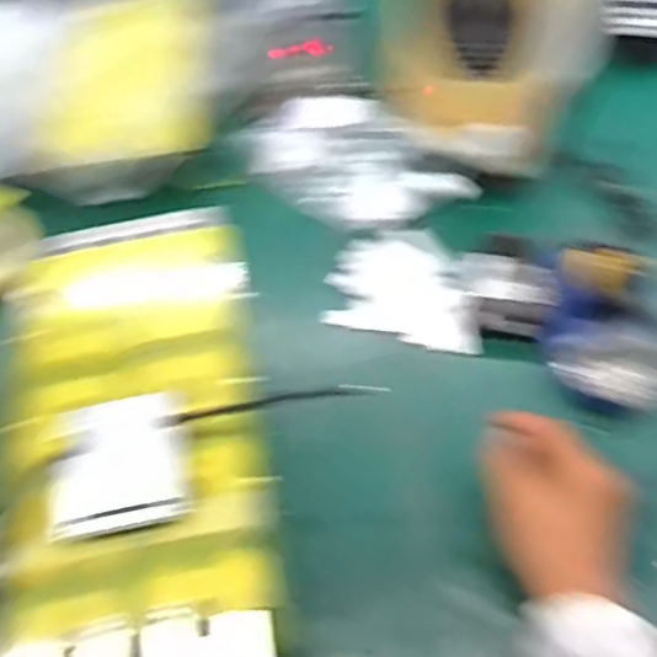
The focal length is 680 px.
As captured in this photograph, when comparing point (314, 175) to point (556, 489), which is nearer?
point (556, 489)

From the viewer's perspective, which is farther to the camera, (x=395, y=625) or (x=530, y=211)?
(x=530, y=211)

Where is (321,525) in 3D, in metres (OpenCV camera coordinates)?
(-0.005, 0.146, 0.504)

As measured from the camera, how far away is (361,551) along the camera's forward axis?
49.7 centimetres

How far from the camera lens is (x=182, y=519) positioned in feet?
1.213

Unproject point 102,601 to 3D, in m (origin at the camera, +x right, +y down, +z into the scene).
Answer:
(-0.118, 0.142, 0.357)

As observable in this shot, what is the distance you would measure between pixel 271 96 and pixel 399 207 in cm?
20.6

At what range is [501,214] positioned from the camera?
2.200ft

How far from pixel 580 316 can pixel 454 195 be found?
0.176 meters

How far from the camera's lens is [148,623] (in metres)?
0.349

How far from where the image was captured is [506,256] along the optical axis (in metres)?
0.634

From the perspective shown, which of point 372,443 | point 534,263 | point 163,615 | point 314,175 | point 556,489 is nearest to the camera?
point 163,615

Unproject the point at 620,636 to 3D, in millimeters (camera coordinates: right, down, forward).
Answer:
(169, 178, 396)

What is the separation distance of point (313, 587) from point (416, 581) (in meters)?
0.074

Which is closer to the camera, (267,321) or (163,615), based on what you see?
(163,615)

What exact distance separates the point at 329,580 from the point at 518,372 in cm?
22.3

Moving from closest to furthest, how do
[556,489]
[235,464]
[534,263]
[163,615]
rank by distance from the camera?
[163,615] → [235,464] → [556,489] → [534,263]

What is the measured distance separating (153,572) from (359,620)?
184 mm

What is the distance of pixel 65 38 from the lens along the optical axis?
0.735m

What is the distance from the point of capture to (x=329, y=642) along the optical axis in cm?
47.9

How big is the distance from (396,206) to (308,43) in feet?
0.728

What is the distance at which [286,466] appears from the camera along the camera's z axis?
20.33 inches

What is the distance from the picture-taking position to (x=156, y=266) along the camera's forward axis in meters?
0.494
